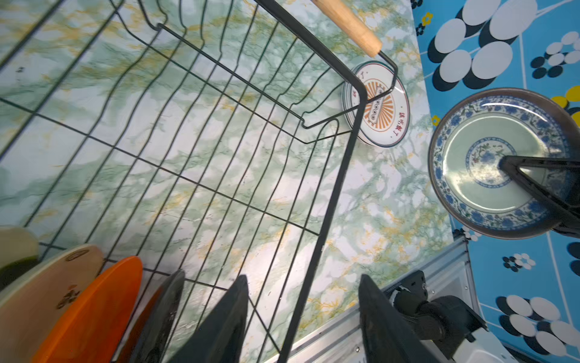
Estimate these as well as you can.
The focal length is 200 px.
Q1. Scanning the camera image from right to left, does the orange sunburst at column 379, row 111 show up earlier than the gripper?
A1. yes

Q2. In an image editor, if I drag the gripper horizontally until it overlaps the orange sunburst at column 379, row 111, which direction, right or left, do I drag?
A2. right

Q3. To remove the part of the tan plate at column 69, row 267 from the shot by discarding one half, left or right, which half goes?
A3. left

